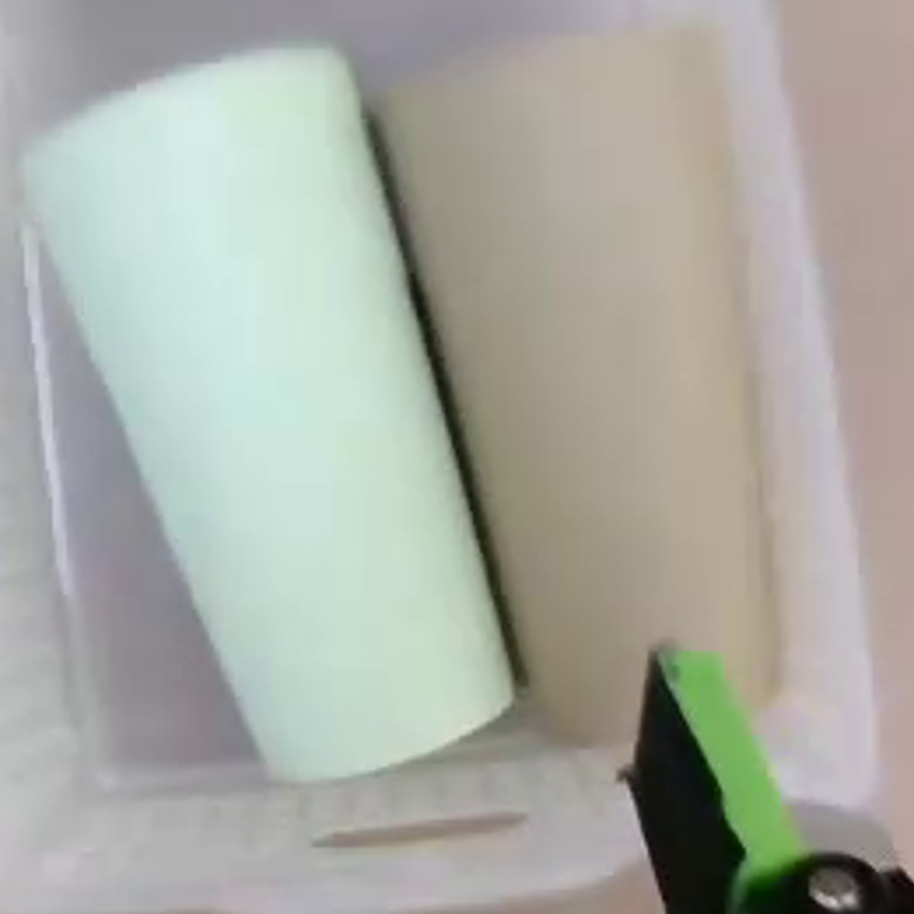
How wide must the gripper open to fit around the green tumbler in cm? Answer: 6.7 centimeters
Length of the green tumbler (longest side) in cm? Answer: 15.4 centimeters
What's the range from the camera to the green tumbler in cm? Answer: 26.1 centimeters
